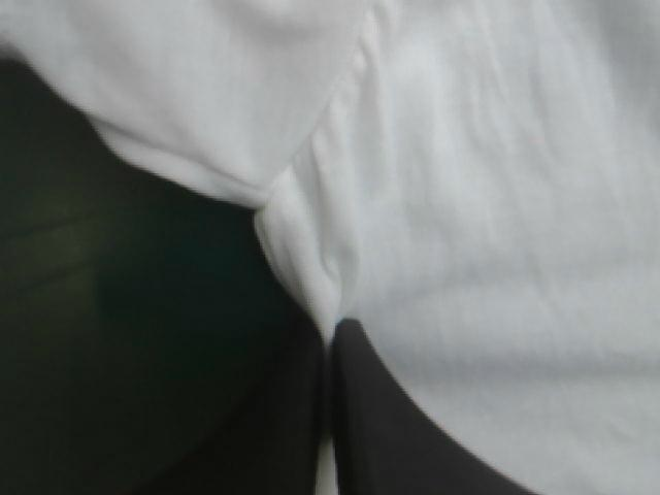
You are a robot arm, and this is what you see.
(1) Where along the depth axis is pixel column 288, row 144, counting from the camera? Reply in plain English.
Solution: 11.0 centimeters.
(2) Straight-line distance, pixel column 288, row 144 to pixel column 609, row 327? Reply in plain English.
Solution: Roughly 9.0 centimeters.
(3) What depth would a depth sensor at the camera report for pixel column 377, row 251? Reply in plain English.
Solution: It's roughly 11.6 centimeters from the lens.
(4) Is the separation between pixel column 256, row 215 and the camera under 5.7 centimeters? (yes/no)
Solution: No.
